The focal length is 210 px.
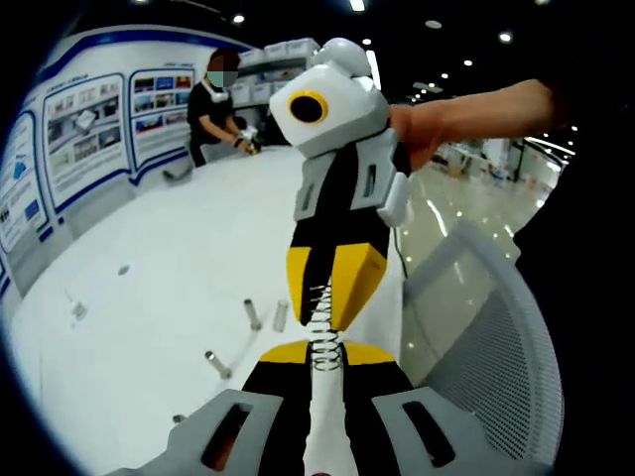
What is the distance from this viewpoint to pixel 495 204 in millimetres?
3128

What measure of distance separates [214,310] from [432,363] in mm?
338

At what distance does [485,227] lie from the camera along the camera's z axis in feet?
7.715

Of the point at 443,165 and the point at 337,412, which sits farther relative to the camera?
the point at 443,165

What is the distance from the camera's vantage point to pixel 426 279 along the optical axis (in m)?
0.325

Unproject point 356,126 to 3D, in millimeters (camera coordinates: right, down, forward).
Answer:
(24, -78, 125)

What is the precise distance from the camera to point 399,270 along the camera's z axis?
0.392 meters

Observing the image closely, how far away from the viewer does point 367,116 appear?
0.381ft

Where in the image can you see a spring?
(319, 321)

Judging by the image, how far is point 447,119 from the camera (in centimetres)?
15.6

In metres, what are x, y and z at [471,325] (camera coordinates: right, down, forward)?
(0.195, 0.107, 0.205)

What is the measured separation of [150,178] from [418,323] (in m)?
2.558

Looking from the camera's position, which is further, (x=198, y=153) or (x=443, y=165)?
(x=443, y=165)

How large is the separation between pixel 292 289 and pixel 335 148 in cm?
10.7

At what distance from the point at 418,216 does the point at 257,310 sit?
102.15 inches

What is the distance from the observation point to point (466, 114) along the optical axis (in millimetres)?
145

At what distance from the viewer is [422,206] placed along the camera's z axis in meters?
2.757

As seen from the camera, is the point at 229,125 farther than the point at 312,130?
Yes
